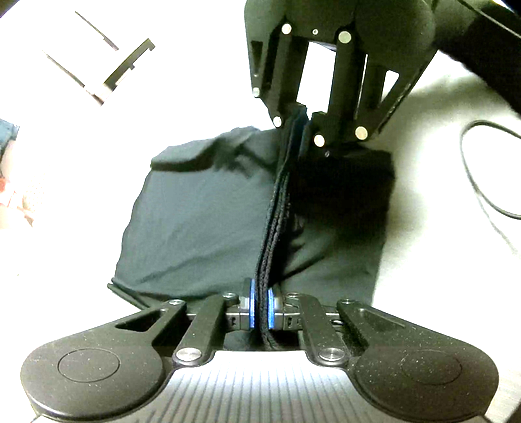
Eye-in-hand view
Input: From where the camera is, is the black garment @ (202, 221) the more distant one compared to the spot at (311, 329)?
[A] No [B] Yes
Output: B
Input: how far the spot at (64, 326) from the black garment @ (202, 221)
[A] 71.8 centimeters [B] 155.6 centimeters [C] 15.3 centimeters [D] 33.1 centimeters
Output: D
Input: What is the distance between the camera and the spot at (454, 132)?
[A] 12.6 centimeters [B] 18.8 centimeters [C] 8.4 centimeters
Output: B
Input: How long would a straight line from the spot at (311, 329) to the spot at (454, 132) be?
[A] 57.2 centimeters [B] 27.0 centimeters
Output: B
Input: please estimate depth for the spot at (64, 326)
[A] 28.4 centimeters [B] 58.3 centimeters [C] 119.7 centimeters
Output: A
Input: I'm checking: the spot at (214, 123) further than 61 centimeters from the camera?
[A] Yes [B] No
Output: B
